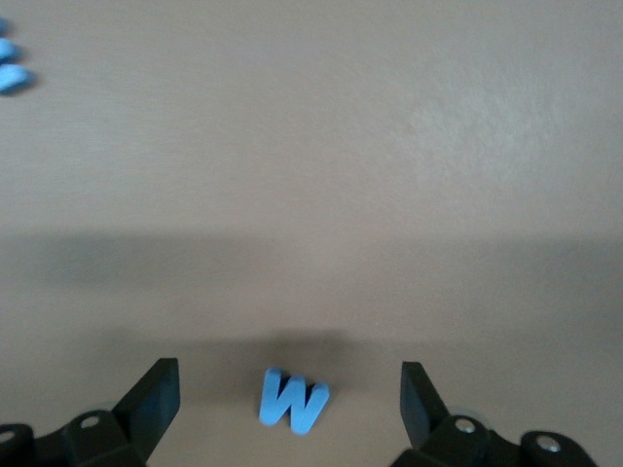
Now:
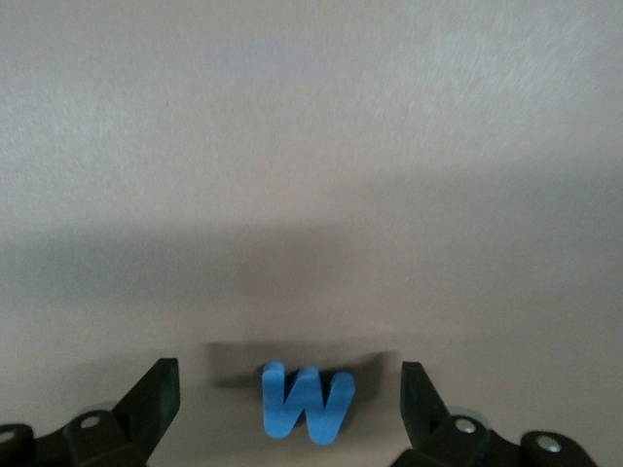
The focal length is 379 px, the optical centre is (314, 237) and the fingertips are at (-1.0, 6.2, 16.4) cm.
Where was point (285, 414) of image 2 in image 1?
[277, 407]
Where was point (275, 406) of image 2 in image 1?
[270, 400]
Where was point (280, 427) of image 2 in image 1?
[271, 417]
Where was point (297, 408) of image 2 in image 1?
[286, 404]
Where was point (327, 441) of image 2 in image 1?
[304, 431]
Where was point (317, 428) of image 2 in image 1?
[298, 421]
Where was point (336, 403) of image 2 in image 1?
[314, 404]
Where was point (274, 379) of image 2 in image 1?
[272, 381]
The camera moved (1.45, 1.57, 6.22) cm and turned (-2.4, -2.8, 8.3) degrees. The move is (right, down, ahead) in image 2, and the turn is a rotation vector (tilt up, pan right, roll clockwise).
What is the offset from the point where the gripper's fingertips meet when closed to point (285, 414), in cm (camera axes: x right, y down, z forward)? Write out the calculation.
Same point in image 1: (277, 407)
Lens distortion: small
With the camera's turn undone = (277, 407) rotated by (2.4, 2.8, -8.3) degrees = (319, 390)
Shift in x = 319 - 285 = 34 px
Pixels from centre = 319 - 314 = 5 px
Depth = (focal length · move right - pixels from centre · move ahead) / shift = (379 · 1.45 - 5 · 6.22) / 34 = (549.55 - 31.1) / 34 = 518.45 / 34 = 15.2 cm
Right of the camera = (x - centre x) · depth / focal length = (285 - 314) · 15.2 / 379 = -1.2 cm
Down from the camera = (y - centre y) · depth / focal length = (414 - 237) · 15.2 / 379 = 7.1 cm
Offset = (right, down, depth) - fingertips = (-1.2, 7.1, 15.2) - (-1.0, 6.2, 16.4) = (-0.2, 0.9, -1.2) cm
Between the fingers? yes
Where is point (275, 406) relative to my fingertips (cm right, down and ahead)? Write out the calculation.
Same point in image 1: (270, 400)
Lens distortion: small
With the camera's turn undone = (270, 400) rotated by (2.4, 2.8, -8.3) degrees = (312, 384)
Shift in x = 312 - 275 = 37 px
Pixels from centre = 312 - 314 = -2 px
Depth = (focal length · move right - pixels from centre · move ahead) / shift = (379 · 1.45 - (-2) · 6.22) / 37 = (549.55 - (-12.44)) / 37 = 561.99 / 37 = 15.2 cm
Right of the camera = (x - centre x) · depth / focal length = (275 - 314) · 15.2 / 379 = -1.6 cm
Down from the camera = (y - centre y) · depth / focal length = (406 - 237) · 15.2 / 379 = 6.8 cm
Offset = (right, down, depth) - fingertips = (-1.6, 6.8, 15.2) - (-1.0, 6.2, 16.4) = (-0.6, 0.6, -1.2) cm
Between the fingers? yes
